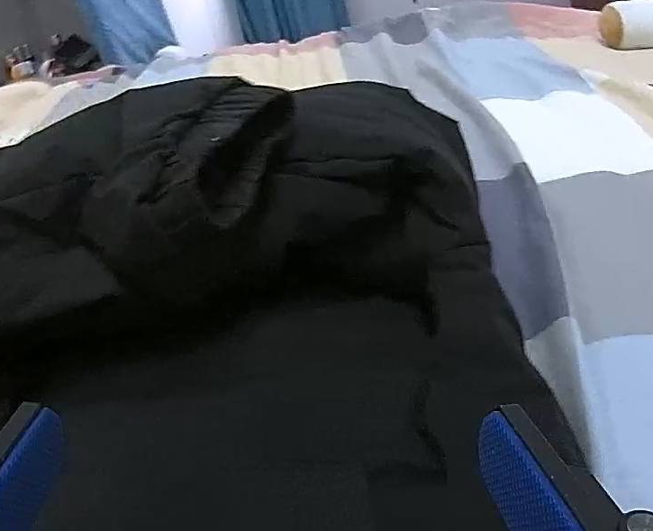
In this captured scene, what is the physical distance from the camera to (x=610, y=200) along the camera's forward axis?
0.39m

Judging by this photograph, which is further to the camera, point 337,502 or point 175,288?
point 175,288

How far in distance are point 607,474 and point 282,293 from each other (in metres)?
0.20

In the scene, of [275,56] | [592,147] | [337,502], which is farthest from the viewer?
[275,56]

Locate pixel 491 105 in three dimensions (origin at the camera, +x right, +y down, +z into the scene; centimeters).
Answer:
(17.6, -16.5, 55.0)

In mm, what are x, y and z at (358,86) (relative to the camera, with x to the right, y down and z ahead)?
(22, -114, 342)

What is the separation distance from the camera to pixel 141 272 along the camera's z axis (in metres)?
0.25

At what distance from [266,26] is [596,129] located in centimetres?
184.1

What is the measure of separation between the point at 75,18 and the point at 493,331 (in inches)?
61.98

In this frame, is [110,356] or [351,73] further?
[351,73]

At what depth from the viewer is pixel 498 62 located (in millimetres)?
651

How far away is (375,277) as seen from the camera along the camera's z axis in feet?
0.98

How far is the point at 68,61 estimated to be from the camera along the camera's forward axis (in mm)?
1263

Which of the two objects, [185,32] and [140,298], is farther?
[185,32]

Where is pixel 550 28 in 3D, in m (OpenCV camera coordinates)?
(0.365, -0.369, 0.772)

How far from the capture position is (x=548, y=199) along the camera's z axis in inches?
15.83

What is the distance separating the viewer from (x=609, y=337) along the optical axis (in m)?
0.28

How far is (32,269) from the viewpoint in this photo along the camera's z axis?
0.26 metres

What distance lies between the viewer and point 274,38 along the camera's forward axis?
2078 mm

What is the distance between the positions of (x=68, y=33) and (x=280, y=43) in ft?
2.99

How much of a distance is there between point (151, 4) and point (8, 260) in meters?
1.25

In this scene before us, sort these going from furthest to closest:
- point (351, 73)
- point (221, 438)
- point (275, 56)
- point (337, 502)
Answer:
point (275, 56) > point (351, 73) > point (221, 438) > point (337, 502)

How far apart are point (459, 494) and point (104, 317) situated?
0.614 ft
